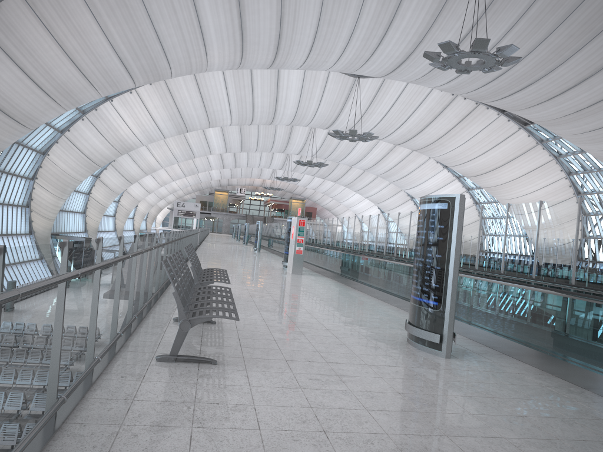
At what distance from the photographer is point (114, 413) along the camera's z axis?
10.8 feet

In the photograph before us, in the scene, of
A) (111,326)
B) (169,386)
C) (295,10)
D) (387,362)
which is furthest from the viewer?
(295,10)

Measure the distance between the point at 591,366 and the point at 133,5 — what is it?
24013mm

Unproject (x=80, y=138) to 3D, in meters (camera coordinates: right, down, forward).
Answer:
(-17.57, -6.97, 41.60)

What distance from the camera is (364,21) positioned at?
87.7 ft

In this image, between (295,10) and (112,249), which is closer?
(112,249)

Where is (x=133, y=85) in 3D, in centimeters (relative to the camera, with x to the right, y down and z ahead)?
(-968, -812, 3008)

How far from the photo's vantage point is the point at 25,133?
29.2m

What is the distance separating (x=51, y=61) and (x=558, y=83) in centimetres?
2716

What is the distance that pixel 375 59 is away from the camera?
30630 mm

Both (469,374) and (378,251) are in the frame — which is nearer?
(469,374)

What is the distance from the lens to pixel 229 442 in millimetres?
3023

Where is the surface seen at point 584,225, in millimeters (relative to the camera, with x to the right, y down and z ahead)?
(4168, -4, 7693)

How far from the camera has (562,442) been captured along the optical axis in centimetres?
356

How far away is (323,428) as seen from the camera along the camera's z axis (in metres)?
3.39

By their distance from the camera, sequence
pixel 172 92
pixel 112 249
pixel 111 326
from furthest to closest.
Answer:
pixel 172 92, pixel 111 326, pixel 112 249

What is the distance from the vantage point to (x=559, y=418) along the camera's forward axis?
410cm

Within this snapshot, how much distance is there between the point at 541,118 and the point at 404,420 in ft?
118

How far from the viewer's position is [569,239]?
7.98 m

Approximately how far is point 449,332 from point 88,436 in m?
4.17

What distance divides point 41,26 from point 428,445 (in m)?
25.4

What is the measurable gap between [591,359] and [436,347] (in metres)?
1.57

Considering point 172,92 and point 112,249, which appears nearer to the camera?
point 112,249
